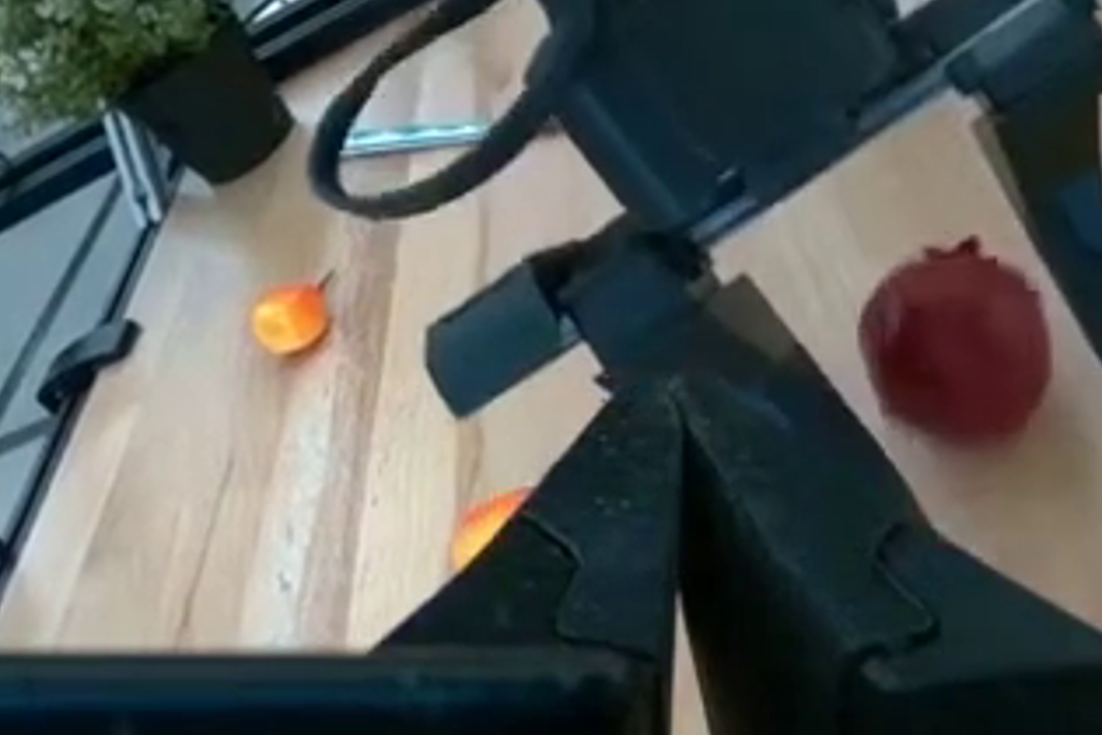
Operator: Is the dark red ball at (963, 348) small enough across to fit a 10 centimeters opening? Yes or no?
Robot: Yes
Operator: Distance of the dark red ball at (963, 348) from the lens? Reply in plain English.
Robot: From the lens, the dark red ball at (963, 348) is about 27.5 centimeters away.
